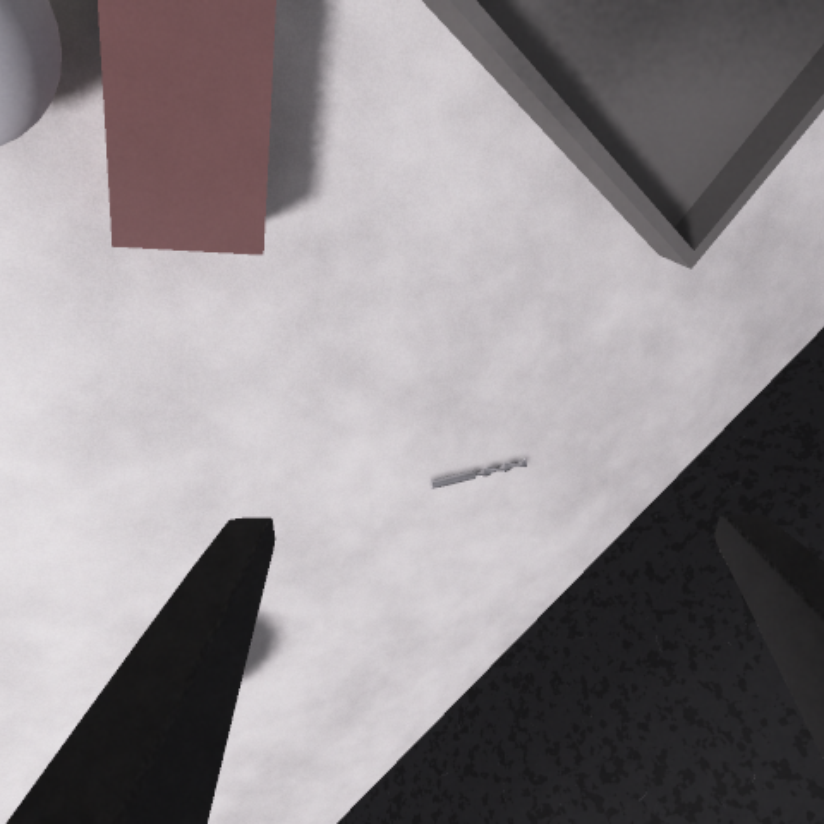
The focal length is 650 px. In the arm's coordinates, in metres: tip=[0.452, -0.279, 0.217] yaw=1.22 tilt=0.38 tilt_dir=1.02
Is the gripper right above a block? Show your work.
Block: pixel (187, 122)
Going straight down, the gripper lands at: (274, 225)
Offset right in the picture: about -0.025 m
Offset up in the picture: about 0.040 m
Picture right, in the arm's axes = (cos(yaw), sin(yaw)) = (cos(1.22), sin(1.22)) = (0.344, 0.939)
Picture up, in the arm's axes = (-sin(yaw), cos(yaw)) = (-0.939, 0.344)
Move = offset right * picture right + offset up * picture up = -0.025 * (0.344, 0.939) + 0.040 * (-0.939, 0.344) = (-0.046, -0.010) m
New position = tip + move = (0.452, -0.279) + (-0.046, -0.010) = (0.406, -0.289) m
Distance to move = sqrt((-0.046)^2 + (-0.010)^2) = 0.047 m
Lined up (within 0.02 m)? 0.047 >= 0.02, so no
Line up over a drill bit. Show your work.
Drill bit: pixel (472, 474)
Going straight down, the gripper lands at: (274, 225)
Offset right in the picture: about 0.083 m
Offset up in the picture: about -0.134 m
Picture right, in the arm's axes = (cos(yaw), sin(yaw)) = (cos(1.22), sin(1.22)) = (0.344, 0.939)
Picture up, in the arm's axes = (-sin(yaw), cos(yaw)) = (-0.939, 0.344)
Move = offset right * picture right + offset up * picture up = 0.083 * (0.344, 0.939) + (-0.134) * (-0.939, 0.344) = (0.154, 0.032) m
New position = tip + move = (0.452, -0.279) + (0.154, 0.032) = (0.606, -0.247) m
Distance to move = sqrt(0.154^2 + 0.032^2) = 0.157 m
Lined up before moving (within 0.02 m)? 0.157 >= 0.02, so no
